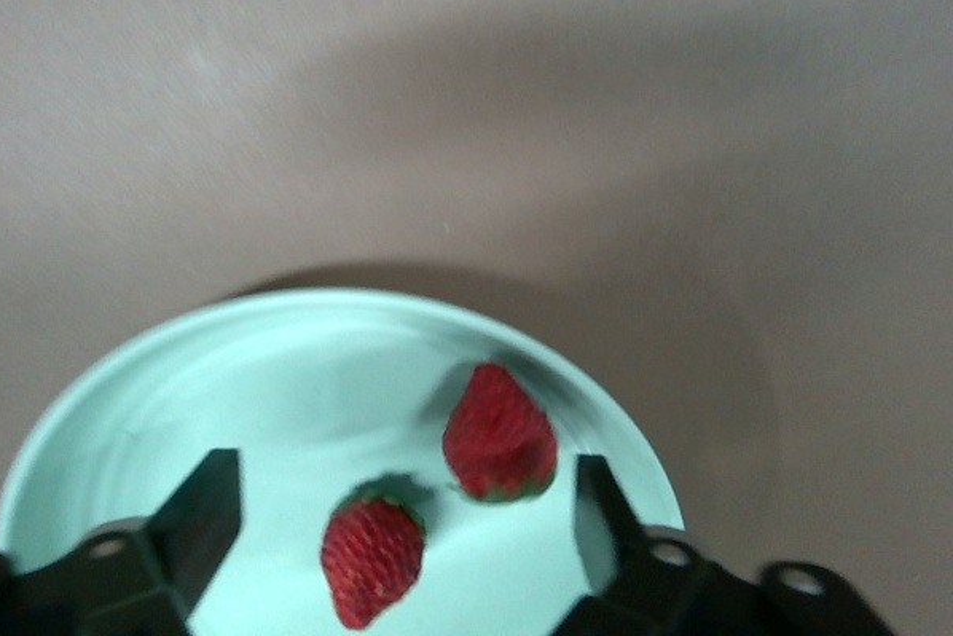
Find the gripper displacement, left-right and up-down in the camera view, that aligns it with the pale mint-green plate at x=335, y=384. Measure in inches. Round it. Say it as you would aloud. left by one inch, then up by one inch
Question for the scene: gripper goes 0.31 inches ahead in its facing direction — is the pale mint-green plate still beyond it? Return a boolean. true
